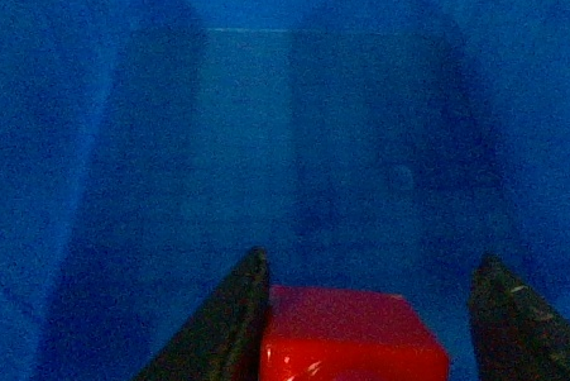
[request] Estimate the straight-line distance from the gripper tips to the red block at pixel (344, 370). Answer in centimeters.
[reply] My estimate: 2.6 cm.
